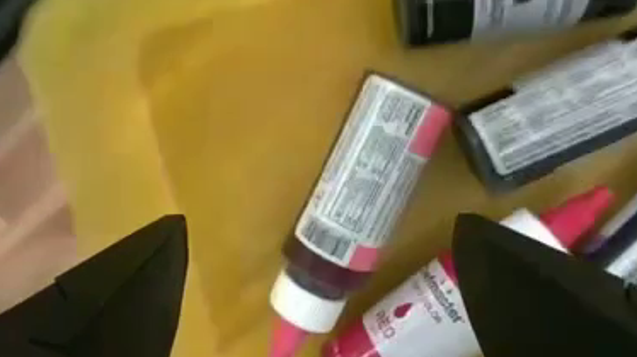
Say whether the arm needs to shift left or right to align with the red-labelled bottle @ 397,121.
Right
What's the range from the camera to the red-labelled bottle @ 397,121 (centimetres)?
About 18.2cm
